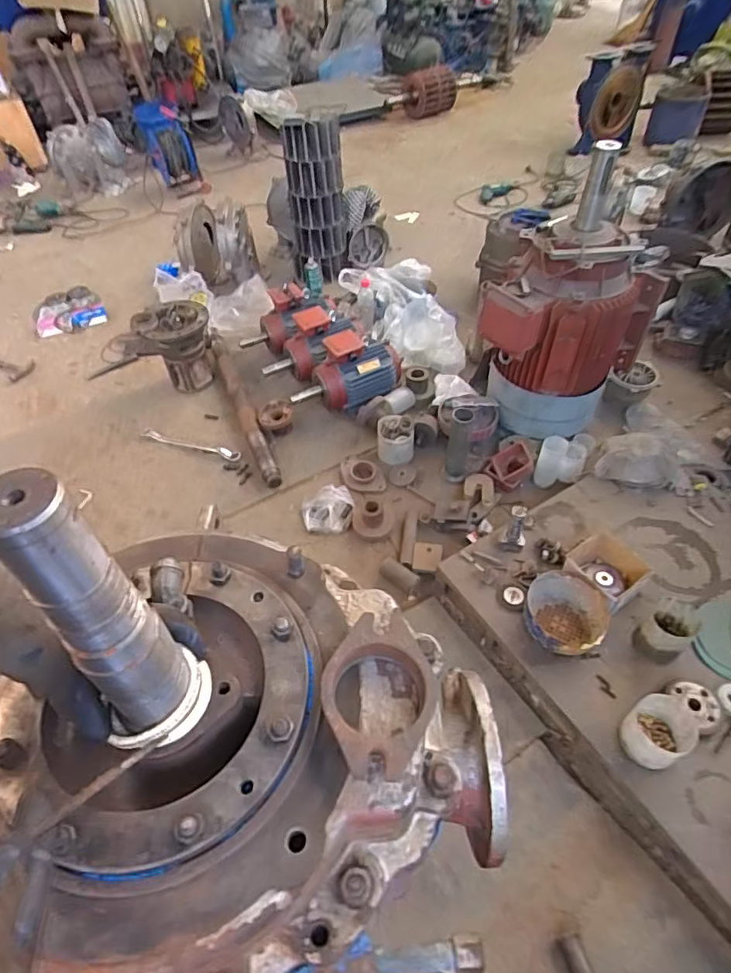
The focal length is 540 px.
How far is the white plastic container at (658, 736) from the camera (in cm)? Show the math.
Opposite edges: (617, 731), (699, 731)
Actual size ≈ 15.6 cm
Apparent size = 699 − 617 = 82 px
Depth = focal length × actual size ÷ apparent size = 540 × 15.6 ÷ 82 = 102.7 cm
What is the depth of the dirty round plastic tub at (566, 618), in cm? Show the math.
Opposite edges: (523, 613), (610, 613)
Actual size ≈ 19.6 cm
Apparent size = 610 − 523 = 87 px
Depth = focal length × actual size ÷ apparent size = 540 × 19.6 ÷ 87 = 121.7 cm
